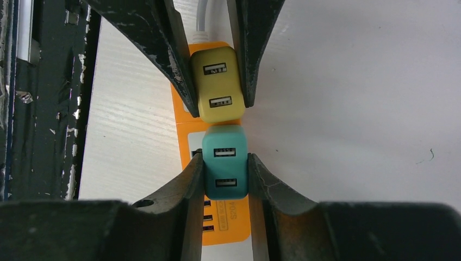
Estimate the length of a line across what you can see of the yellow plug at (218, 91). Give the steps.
Physical span ≈ 3.9 cm
Endpoints: (211, 48), (224, 121)
Span in the image = √((224 − 211)² + (121 − 48)²) = 74 px
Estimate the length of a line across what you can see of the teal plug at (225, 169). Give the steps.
Physical span ≈ 4.3 cm
Endpoints: (225, 125), (225, 199)
Span in the image = 199 − 125 = 74 px
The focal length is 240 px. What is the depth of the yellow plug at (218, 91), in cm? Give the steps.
Depth = focal length × physical span ÷ span in the image = 240 × 3.9 ÷ 74 = 12.6 cm
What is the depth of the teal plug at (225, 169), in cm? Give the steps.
Depth = focal length × physical span ÷ span in the image = 240 × 4.3 ÷ 74 = 13.9 cm
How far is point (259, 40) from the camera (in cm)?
9.7
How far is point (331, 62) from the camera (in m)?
0.20
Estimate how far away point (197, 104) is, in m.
0.13
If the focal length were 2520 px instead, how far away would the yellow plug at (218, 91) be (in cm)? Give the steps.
Depth = focal length × physical span ÷ span in the image = 2520 × 3.9 ÷ 74 = 132.8 cm
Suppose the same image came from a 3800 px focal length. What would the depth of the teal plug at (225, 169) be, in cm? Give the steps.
Depth = focal length × physical span ÷ span in the image = 3800 × 4.3 ÷ 74 = 220.8 cm
